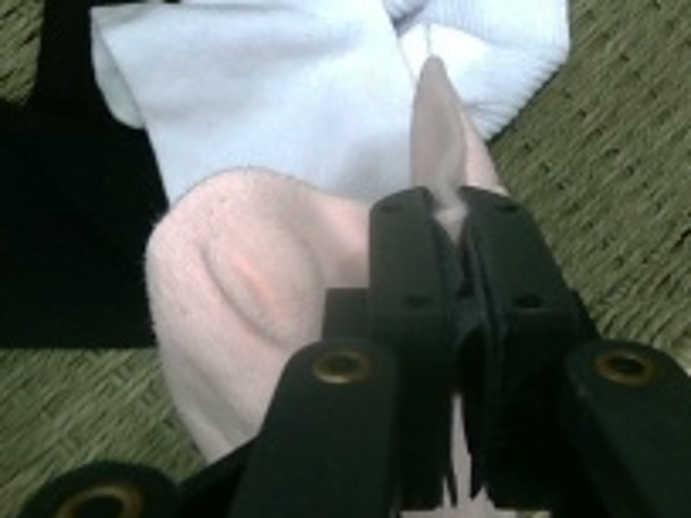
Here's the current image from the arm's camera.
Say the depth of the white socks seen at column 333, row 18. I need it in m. I'd estimate 0.215m.
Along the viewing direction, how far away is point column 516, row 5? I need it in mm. Estimated at 247mm.
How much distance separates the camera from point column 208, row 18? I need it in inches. Close to 8.2in.
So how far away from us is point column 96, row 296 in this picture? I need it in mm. 227mm.
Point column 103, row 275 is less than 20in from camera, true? Yep
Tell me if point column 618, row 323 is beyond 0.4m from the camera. Nope
